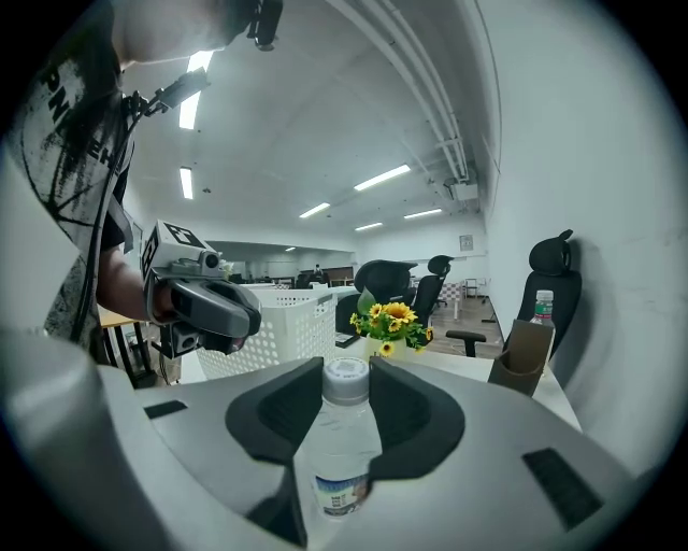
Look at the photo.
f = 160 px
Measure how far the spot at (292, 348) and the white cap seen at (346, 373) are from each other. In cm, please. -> 17.4
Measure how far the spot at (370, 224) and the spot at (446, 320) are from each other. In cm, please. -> 456.7
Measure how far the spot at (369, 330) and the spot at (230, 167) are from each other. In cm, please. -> 469.0
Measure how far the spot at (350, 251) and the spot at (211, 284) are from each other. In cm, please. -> 711.6
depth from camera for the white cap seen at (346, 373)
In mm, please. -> 97
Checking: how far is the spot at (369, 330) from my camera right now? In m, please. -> 0.467
